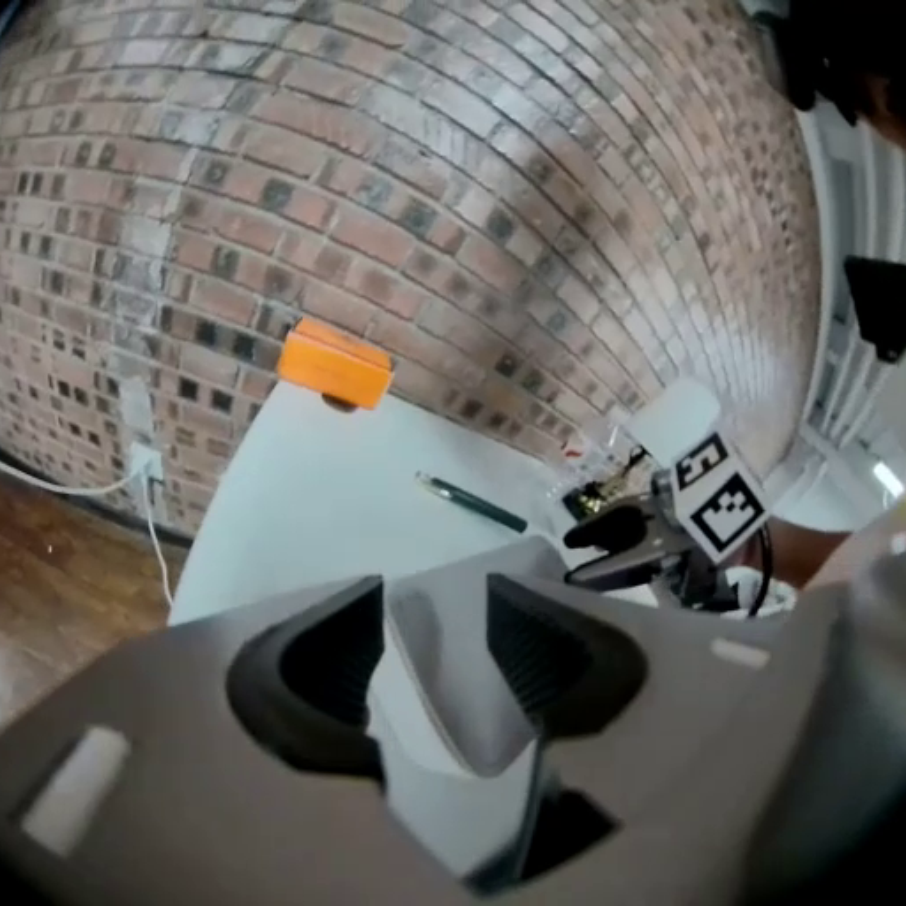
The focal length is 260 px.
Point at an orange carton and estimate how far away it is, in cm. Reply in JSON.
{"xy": [322, 360], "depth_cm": 34.2}
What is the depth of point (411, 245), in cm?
34.3
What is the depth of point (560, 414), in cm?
60.7
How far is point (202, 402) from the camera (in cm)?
42.4
